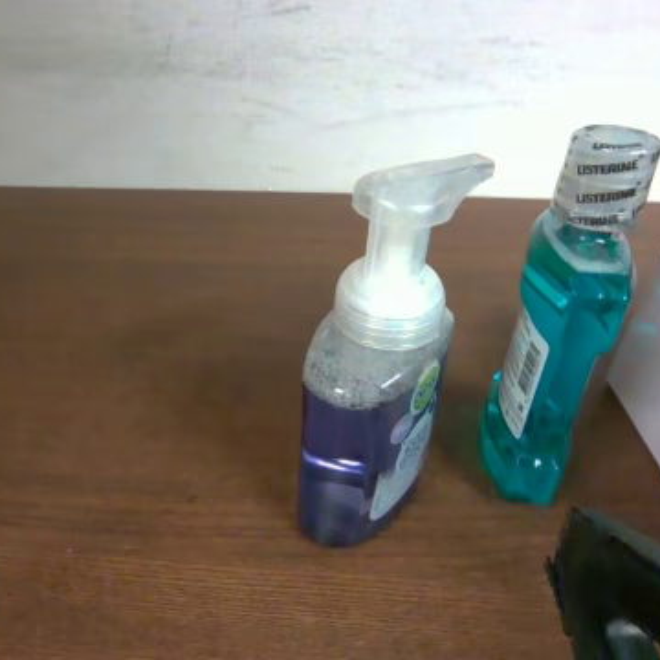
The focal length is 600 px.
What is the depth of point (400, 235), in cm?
20.5
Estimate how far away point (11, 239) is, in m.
0.537
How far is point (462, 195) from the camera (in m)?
0.208
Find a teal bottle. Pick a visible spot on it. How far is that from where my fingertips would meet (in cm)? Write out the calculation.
Where the fingertips would meet: at (268, 542), depth ~ 9.5 cm
Teal bottle: at (578, 264), depth ~ 23.3 cm
Ahead = object depth - fingertip depth = 23.3 - 9.5 = 13.8 cm
Right of the fingertips ~ 12.0 cm
Down from the fingertips ~ -6.0 cm
Straight-line distance = sqrt(ahead**2 + right**2 + down**2) = sqrt(13.8**2 + 12.0**2 + (-6.0)**2) = 19.2 cm
